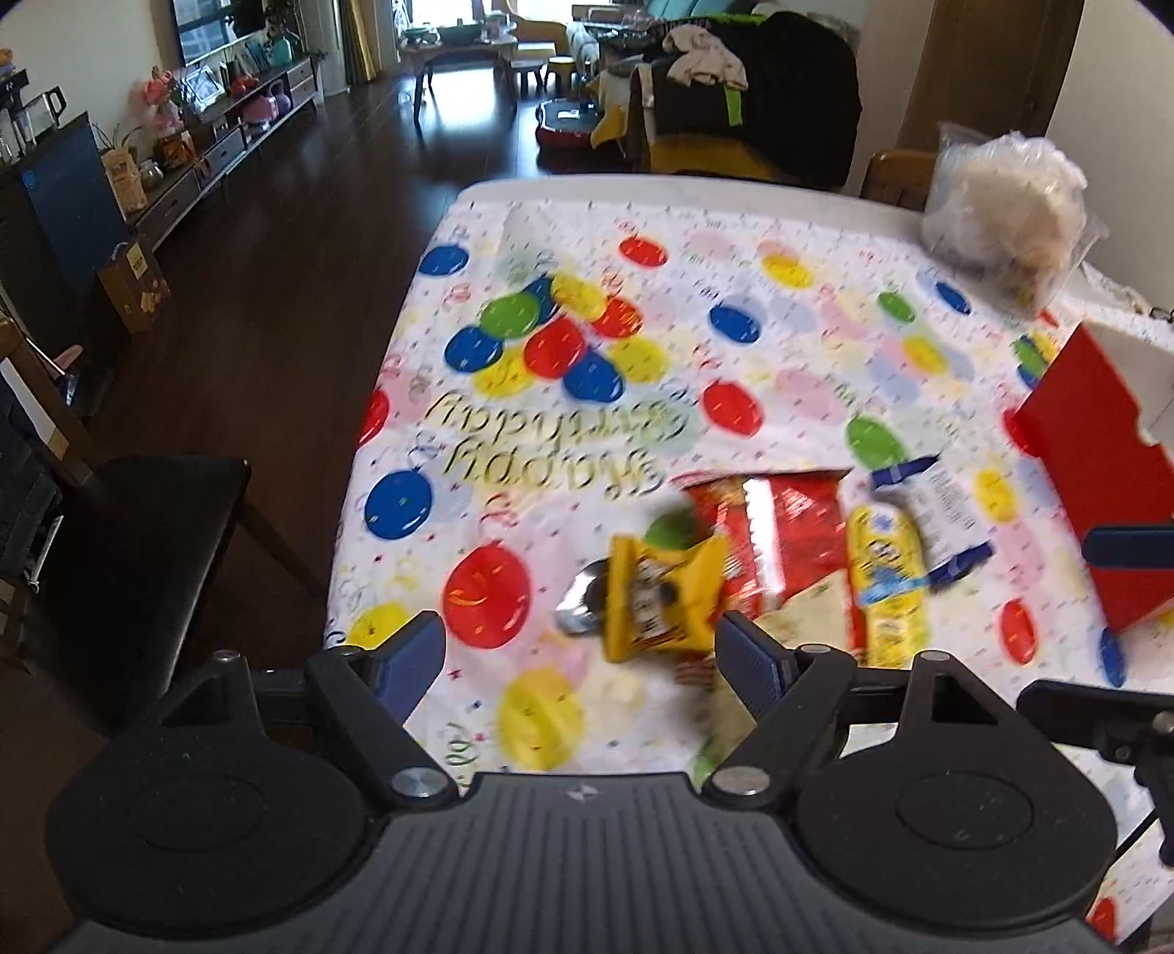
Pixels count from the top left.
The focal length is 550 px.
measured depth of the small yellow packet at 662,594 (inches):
9
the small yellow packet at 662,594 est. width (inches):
2
